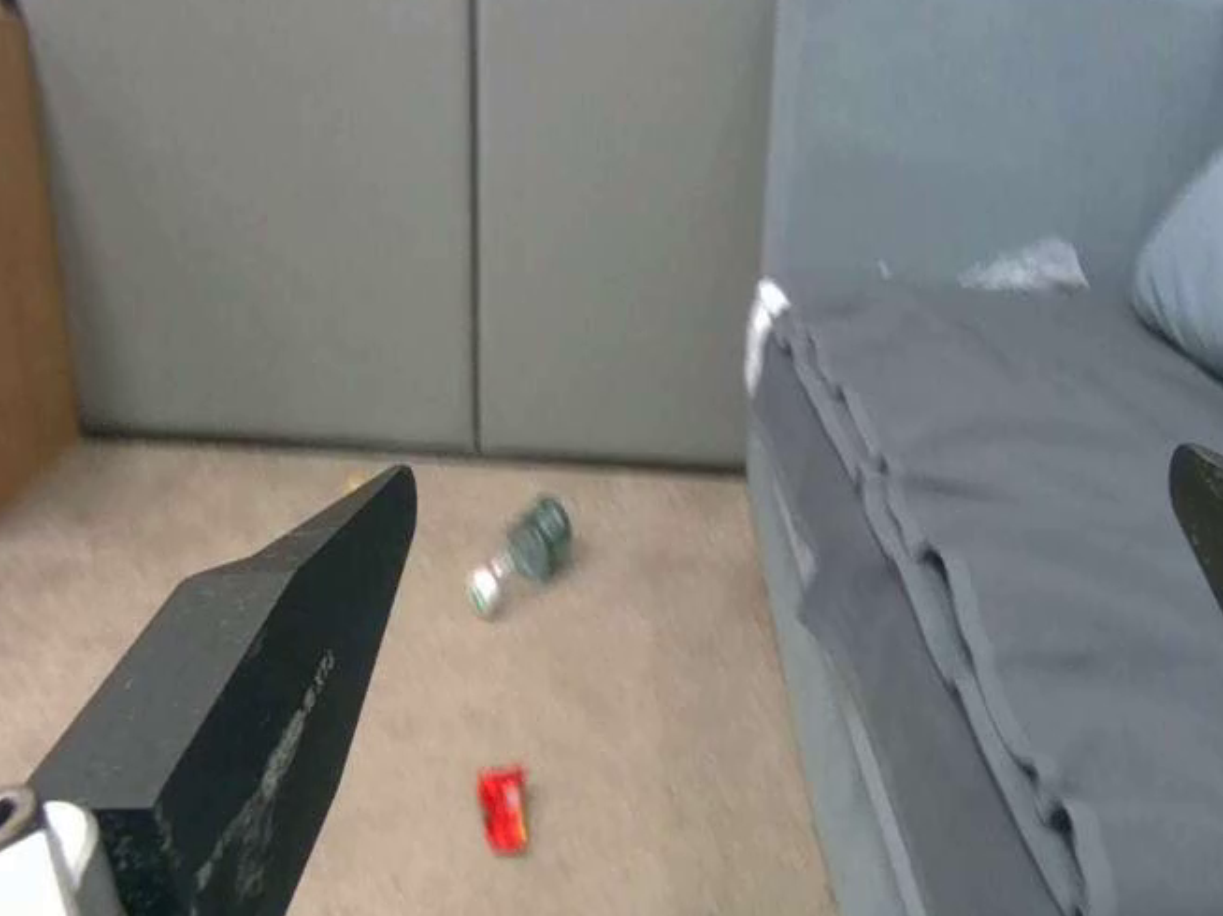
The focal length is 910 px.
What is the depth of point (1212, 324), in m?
0.76
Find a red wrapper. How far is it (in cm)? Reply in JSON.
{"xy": [502, 787], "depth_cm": 81.9}
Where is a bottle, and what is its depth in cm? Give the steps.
Pixel: (539, 544)
Edges: (476, 607), (567, 516)
Size in pixels = √((567 − 476)² + (607 − 516)²) = 129 px
Actual size ≈ 15.1 cm
Distance = focal length × actual size / size in pixels = 910 × 15.1 / 129 = 106.5 cm
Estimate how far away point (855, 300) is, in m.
0.86
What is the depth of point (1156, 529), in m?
0.53
